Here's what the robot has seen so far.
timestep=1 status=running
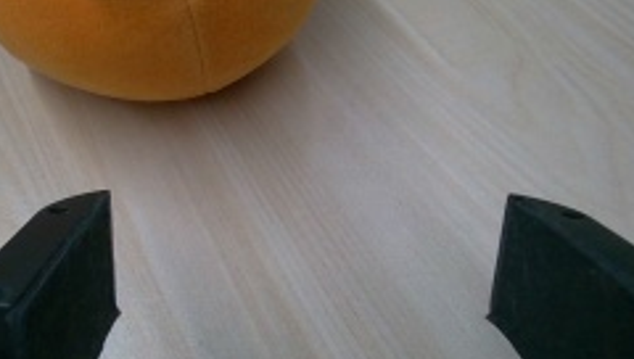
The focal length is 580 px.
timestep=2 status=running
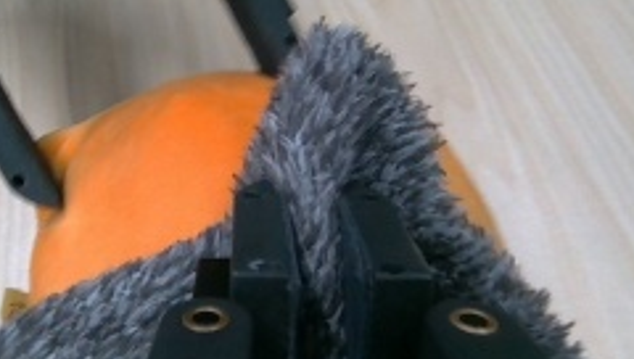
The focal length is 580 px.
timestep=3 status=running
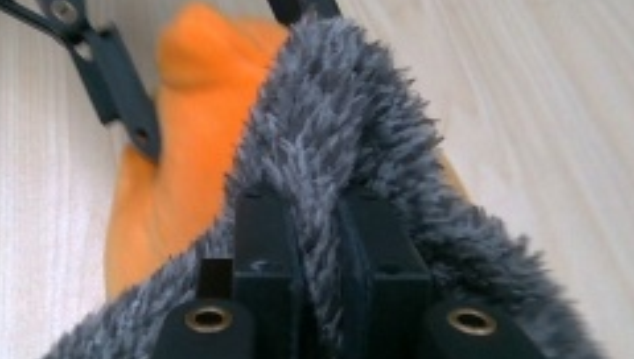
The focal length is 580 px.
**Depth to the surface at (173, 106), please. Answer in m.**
0.131 metres

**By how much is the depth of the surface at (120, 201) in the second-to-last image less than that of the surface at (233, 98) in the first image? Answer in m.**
0.076 metres

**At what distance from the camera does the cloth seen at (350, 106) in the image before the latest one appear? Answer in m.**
0.094 metres

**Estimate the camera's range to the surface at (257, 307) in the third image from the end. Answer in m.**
0.154 metres

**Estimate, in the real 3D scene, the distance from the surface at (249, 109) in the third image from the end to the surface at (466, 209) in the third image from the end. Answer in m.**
0.077 metres

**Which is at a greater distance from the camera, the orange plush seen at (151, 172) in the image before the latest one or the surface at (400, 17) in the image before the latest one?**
the surface at (400, 17) in the image before the latest one

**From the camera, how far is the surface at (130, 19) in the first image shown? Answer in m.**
0.138 metres

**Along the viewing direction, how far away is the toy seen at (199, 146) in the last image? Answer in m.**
0.125 metres

